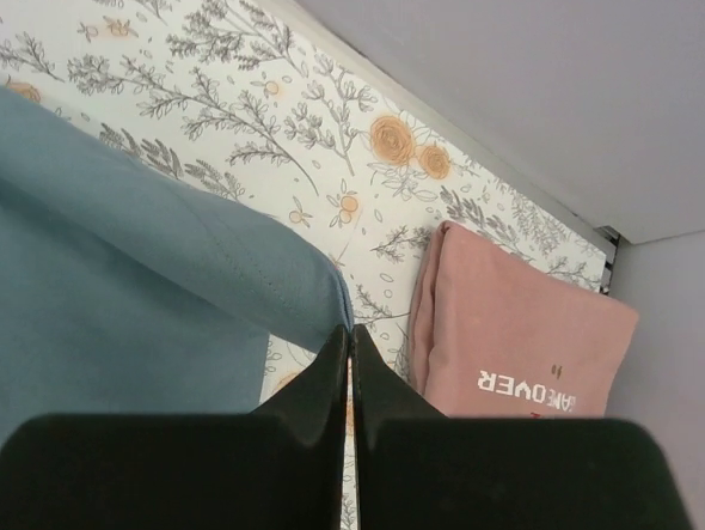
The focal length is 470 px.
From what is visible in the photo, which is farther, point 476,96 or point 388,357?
point 476,96

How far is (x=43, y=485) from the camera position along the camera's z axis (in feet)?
0.102

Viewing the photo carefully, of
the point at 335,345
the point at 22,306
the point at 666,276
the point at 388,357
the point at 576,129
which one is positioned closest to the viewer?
the point at 335,345

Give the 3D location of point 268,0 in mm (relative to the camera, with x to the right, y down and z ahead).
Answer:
(-50, -155, 277)

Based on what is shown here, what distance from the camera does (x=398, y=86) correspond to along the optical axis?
0.315 m

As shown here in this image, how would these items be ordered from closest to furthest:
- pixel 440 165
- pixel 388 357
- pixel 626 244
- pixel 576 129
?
pixel 388 357, pixel 440 165, pixel 576 129, pixel 626 244

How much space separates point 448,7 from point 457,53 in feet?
0.109

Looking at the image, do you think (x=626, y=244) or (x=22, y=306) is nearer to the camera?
(x=22, y=306)

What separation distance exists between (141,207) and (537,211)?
28.6 centimetres

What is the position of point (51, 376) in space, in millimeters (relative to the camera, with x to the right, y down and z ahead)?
(-133, 49, 205)

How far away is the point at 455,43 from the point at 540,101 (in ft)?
0.262

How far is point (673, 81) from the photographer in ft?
0.999

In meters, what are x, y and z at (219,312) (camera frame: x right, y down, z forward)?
(-0.069, 0.025, 0.243)

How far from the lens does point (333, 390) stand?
0.092m

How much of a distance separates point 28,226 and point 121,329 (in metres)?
0.060

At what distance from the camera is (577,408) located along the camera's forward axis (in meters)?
0.329

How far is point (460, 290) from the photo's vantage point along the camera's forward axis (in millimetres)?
296

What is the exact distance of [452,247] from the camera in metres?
0.299

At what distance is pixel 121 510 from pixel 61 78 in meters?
0.254

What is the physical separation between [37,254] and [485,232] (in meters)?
0.270

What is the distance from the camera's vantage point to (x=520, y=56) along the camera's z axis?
33.2cm

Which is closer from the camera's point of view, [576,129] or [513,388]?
[513,388]

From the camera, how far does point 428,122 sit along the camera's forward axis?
1.061ft
